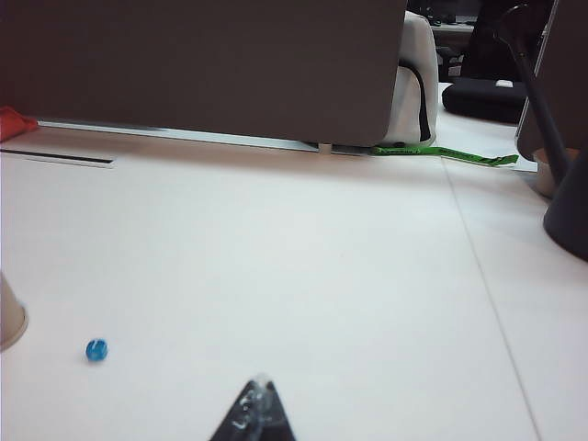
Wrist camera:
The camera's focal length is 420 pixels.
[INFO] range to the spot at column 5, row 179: 58.5 centimeters.
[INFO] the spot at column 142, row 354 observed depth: 32.3 centimeters.
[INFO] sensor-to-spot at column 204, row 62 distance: 66.8 centimeters.
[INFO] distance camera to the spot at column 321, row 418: 28.0 centimeters.
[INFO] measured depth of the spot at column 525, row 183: 63.7 centimeters.
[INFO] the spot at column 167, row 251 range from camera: 44.4 centimeters.
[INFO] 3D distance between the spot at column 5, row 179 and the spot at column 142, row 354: 42.3 centimeters.
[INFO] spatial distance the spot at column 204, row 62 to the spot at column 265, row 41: 10.6 centimeters.
